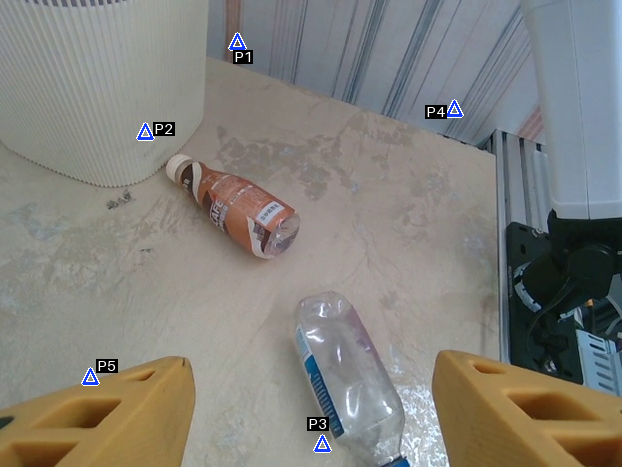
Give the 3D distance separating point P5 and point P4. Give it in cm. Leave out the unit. 62.1
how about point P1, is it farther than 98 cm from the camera no
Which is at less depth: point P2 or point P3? point P3
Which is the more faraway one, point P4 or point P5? point P4
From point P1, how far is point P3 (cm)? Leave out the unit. 62.5
